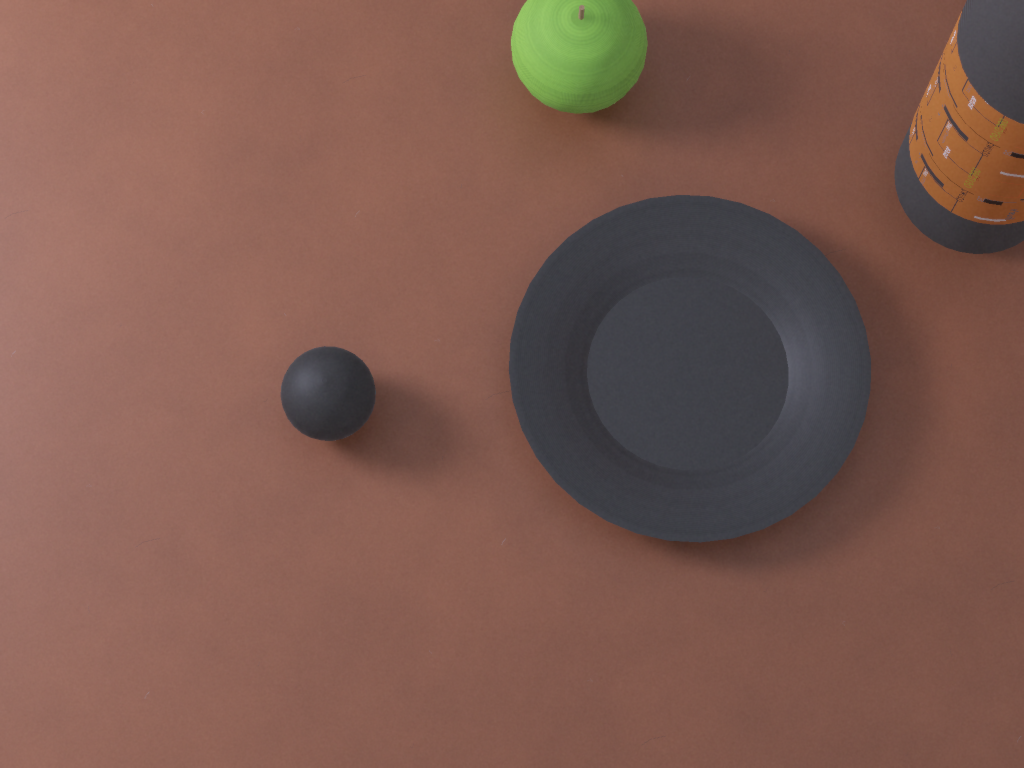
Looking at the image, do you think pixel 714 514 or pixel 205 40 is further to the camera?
pixel 205 40

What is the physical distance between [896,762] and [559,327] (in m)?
0.246

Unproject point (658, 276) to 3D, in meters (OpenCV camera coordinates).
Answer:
(0.068, -0.050, 1.010)

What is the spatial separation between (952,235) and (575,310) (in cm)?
17.8

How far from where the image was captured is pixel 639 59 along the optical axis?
3.291 ft

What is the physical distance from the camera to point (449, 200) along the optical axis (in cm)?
102.6

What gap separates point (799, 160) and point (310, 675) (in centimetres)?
33.4

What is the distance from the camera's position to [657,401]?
0.994m

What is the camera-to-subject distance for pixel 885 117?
1.038 metres

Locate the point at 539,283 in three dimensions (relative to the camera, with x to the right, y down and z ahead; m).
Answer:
(0.013, -0.046, 0.997)

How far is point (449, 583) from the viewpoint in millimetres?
975

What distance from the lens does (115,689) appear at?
96.2cm

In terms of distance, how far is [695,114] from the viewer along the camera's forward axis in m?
1.038

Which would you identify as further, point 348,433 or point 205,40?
point 205,40

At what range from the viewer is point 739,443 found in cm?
98.9

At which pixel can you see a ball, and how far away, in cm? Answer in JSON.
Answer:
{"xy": [328, 393], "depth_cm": 95.6}

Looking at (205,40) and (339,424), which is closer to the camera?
(339,424)

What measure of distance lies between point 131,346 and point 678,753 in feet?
1.025
